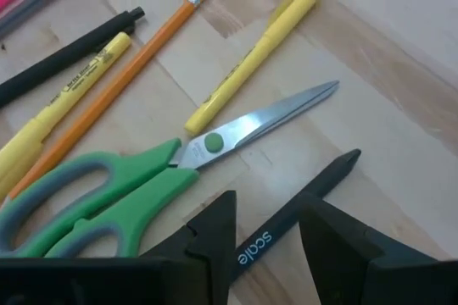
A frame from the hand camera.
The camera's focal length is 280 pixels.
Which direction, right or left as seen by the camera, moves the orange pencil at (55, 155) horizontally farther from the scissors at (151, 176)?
Left.
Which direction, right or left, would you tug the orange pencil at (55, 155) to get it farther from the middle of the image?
Left.
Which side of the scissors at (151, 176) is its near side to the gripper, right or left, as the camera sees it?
Right.
